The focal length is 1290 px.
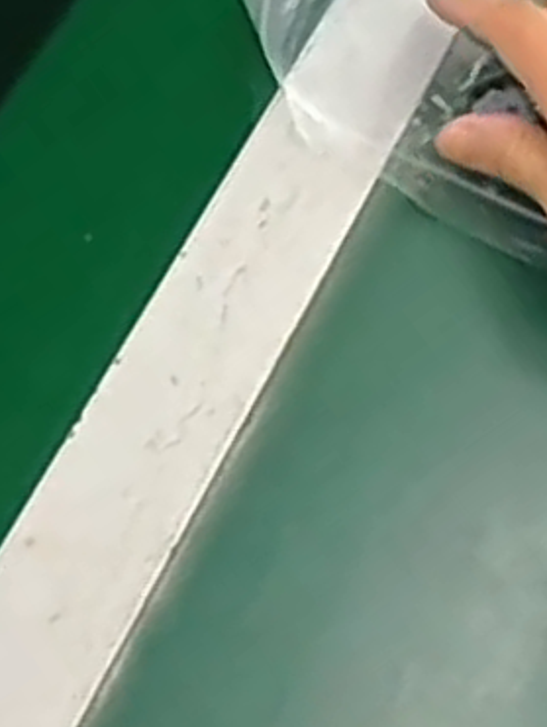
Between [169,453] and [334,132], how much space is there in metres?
0.13

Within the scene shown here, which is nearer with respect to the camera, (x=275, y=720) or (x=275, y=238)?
(x=275, y=720)

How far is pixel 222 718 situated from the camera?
0.39 metres

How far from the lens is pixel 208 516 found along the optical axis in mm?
412

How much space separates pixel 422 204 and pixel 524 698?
0.530ft

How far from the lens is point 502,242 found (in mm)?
444

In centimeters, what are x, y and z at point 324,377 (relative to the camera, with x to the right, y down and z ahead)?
(1.6, 0.4, 42.4)

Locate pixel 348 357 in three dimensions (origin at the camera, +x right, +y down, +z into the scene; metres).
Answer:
(0.024, -0.002, 0.426)

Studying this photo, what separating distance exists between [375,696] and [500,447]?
8.5 centimetres

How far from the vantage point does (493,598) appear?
405 mm

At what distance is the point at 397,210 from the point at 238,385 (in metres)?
0.08

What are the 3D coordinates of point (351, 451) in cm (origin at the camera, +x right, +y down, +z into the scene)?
(2.4, 2.7, 41.7)

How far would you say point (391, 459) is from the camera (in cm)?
41.6

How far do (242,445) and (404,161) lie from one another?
0.394 feet

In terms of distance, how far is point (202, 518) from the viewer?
41.2 centimetres

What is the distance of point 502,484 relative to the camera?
1.354 feet

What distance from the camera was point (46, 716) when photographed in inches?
15.10

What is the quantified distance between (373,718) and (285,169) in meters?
0.19

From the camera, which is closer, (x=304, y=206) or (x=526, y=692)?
(x=526, y=692)

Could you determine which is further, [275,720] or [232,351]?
[232,351]

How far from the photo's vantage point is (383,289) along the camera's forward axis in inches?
17.05
